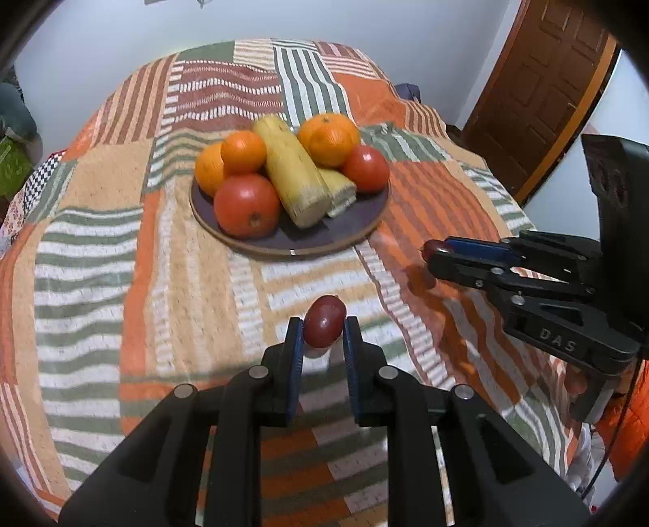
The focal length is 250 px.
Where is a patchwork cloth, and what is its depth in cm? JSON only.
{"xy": [122, 303], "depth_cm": 14.1}
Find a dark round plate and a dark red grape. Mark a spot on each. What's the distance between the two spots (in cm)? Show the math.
Dark round plate: at (329, 235), depth ~ 19.4 cm
Dark red grape: at (325, 315), depth ~ 11.4 cm
Difference across the image ~ 4.6 cm
Depth difference = 19.4 - 11.4 = 8.0 cm
Straight-line distance = sqrt(difference across the image**2 + depth difference**2) = sqrt(4.6**2 + 8.0**2) = 9.2 cm
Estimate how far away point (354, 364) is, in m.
0.086
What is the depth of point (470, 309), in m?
0.165
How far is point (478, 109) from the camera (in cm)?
149.7
